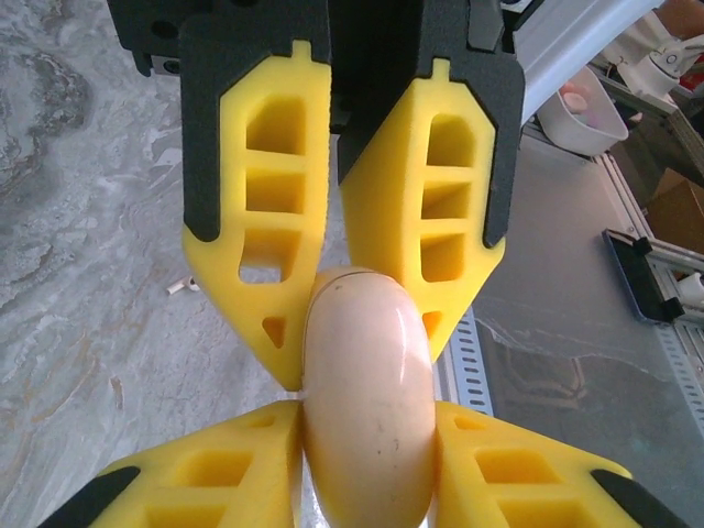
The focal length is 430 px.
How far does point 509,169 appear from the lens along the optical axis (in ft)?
0.340

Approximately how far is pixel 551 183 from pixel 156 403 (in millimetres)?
689

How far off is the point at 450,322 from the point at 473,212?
0.026 meters

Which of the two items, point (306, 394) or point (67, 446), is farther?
point (67, 446)

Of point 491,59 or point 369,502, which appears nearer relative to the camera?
point 369,502

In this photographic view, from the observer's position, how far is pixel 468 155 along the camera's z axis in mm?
101

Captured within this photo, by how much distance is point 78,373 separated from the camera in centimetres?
30.3

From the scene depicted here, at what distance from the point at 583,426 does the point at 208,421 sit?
1.333ft

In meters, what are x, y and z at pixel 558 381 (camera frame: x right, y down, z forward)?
(0.244, 0.137, 0.502)

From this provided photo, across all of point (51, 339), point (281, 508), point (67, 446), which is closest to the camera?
point (281, 508)

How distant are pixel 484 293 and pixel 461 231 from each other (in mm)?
451

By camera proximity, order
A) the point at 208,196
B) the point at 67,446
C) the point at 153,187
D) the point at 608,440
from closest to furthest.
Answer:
the point at 208,196 < the point at 67,446 < the point at 153,187 < the point at 608,440

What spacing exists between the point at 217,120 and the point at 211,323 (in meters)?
0.305

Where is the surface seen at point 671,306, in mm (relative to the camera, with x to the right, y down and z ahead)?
(481, 63, 638)

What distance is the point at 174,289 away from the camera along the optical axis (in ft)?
1.186

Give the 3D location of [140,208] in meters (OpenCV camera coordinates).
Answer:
(-0.190, -0.050, 0.389)

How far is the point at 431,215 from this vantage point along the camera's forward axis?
0.109 meters

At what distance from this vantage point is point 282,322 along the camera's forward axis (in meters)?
0.090

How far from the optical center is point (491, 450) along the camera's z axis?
69mm

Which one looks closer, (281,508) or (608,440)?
(281,508)

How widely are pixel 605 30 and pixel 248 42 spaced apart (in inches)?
23.20

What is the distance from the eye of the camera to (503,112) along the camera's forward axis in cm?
10.0

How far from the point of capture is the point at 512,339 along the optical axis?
19.95 inches
